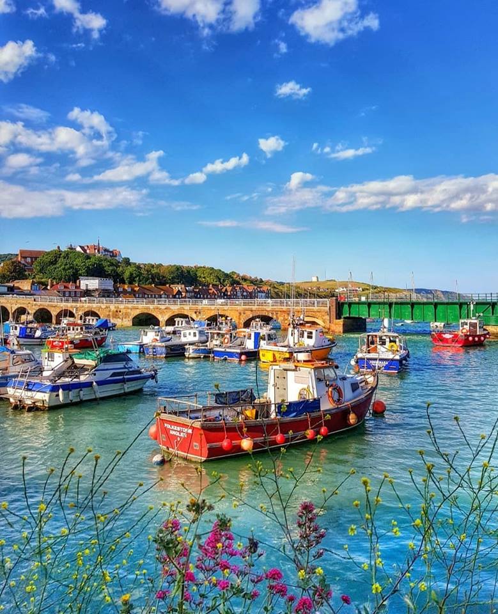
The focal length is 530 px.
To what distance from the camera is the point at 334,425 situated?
68.1 feet

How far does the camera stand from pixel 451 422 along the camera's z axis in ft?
77.6

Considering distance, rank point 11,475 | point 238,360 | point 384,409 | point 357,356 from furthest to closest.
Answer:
point 238,360
point 357,356
point 384,409
point 11,475

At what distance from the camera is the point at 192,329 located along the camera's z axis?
198 feet

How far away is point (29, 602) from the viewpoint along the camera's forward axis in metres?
9.48

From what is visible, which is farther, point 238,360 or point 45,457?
point 238,360

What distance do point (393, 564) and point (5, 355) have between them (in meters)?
28.7

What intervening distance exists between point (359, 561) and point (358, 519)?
2136mm

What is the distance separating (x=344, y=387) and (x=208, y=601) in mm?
13246

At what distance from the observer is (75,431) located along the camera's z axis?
22.3 metres

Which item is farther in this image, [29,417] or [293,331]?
[293,331]

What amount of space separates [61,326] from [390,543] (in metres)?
58.1

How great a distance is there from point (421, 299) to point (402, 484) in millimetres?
64747

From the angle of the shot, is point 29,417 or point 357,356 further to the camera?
point 357,356

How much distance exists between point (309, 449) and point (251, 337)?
109 ft

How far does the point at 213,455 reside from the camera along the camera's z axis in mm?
17312

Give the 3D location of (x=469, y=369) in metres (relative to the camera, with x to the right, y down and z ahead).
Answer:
(17.41, 4.92, 41.88)

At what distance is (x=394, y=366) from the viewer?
129 ft

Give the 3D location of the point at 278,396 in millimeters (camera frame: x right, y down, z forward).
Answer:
(1158, 3536, 20891)

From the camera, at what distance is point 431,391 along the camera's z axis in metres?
31.9

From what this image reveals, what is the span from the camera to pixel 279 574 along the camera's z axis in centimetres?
443

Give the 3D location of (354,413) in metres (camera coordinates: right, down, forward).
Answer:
(4.28, 4.32, 21.53)

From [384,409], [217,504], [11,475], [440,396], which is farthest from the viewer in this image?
[440,396]
